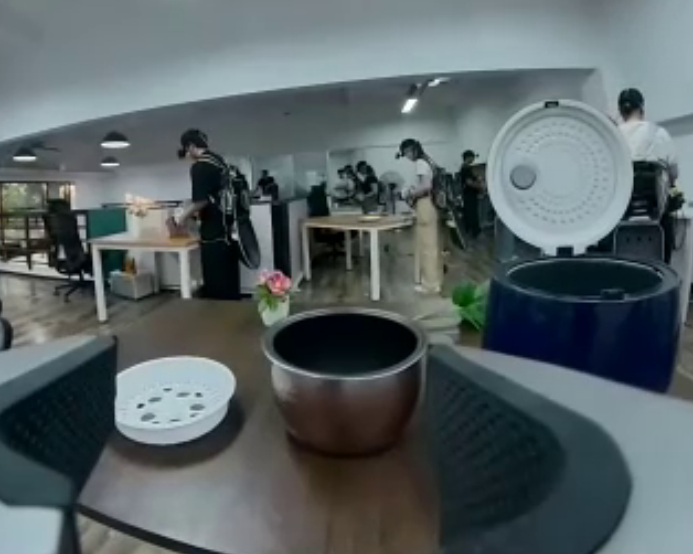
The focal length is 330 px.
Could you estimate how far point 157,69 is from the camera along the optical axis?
9.036 feet

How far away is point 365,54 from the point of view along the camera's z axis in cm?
273.1

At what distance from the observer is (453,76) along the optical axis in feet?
9.451

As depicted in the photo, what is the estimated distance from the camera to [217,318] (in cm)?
91.4

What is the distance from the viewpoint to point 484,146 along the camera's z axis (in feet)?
16.822

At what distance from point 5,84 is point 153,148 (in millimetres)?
2641

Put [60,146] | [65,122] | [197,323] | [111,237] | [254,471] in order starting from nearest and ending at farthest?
[254,471], [197,323], [111,237], [65,122], [60,146]

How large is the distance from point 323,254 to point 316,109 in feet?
7.712

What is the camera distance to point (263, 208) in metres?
3.106

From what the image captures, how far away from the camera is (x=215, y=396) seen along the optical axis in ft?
1.789

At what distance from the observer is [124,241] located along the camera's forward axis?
2.320 metres

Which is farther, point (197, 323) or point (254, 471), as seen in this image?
point (197, 323)

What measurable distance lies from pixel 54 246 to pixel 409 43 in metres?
4.243

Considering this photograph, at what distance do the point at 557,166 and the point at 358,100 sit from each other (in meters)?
5.087

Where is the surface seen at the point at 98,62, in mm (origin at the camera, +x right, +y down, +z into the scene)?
(-2912, -2461, 2708)

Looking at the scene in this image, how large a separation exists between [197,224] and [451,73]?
2.698 meters

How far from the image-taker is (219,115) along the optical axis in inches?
192.27

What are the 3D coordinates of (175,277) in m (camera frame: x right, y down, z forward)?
(-1.794, 0.065, 3.306)

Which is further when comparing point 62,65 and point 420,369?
point 62,65

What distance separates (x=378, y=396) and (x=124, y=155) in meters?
5.852

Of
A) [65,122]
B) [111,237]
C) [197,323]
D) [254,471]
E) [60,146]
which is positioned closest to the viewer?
[254,471]

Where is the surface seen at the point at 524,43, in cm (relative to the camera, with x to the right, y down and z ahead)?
(184.3, -207.7, 266.0)
